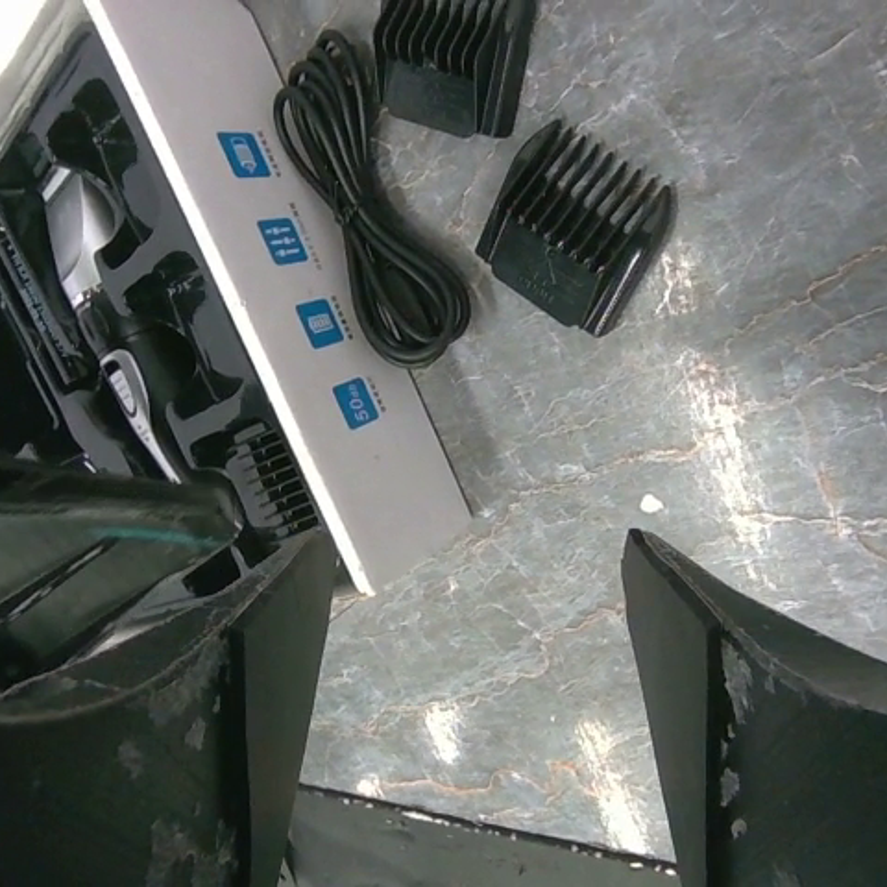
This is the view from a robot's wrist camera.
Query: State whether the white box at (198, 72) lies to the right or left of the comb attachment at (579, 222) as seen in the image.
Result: left
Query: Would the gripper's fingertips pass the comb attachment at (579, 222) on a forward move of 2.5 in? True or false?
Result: false
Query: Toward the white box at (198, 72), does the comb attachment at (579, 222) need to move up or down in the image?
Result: up
